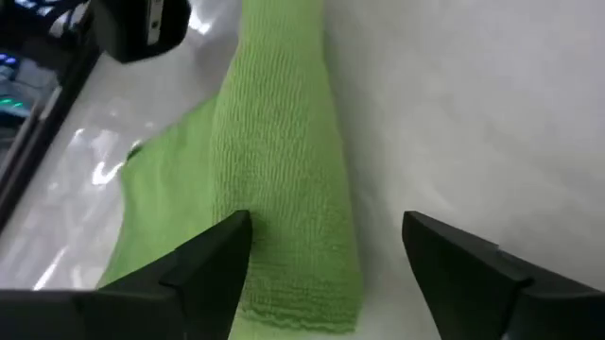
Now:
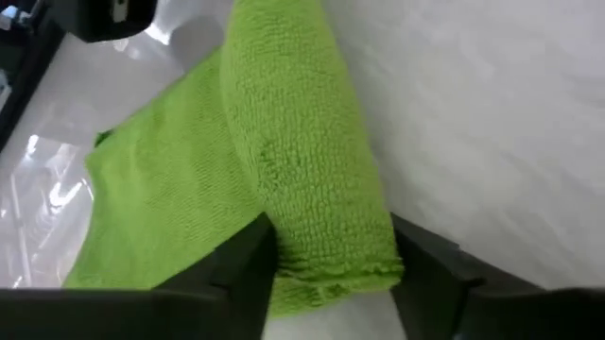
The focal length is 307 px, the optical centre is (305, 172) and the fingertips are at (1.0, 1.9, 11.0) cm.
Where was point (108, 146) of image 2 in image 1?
[138, 161]
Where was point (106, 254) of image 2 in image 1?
[131, 259]
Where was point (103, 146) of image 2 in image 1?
[134, 160]
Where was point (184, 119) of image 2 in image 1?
[203, 146]
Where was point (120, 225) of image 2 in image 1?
[146, 235]
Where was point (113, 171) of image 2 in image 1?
[142, 184]
